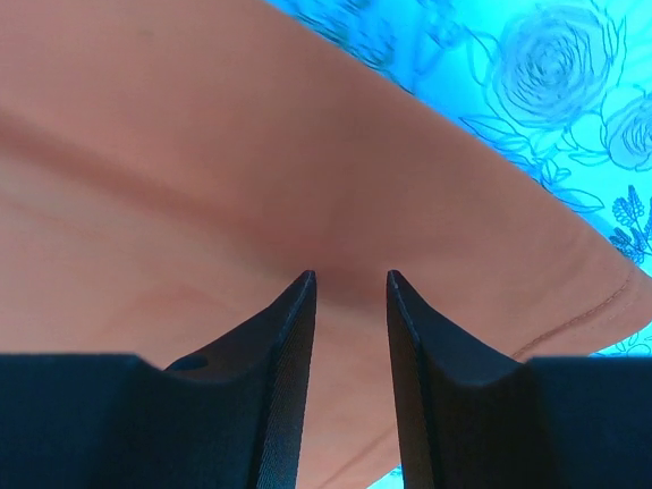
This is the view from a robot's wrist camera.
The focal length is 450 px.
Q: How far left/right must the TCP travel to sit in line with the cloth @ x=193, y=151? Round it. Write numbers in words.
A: Five centimetres left
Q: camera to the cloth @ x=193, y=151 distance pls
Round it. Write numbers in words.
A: Fifteen centimetres
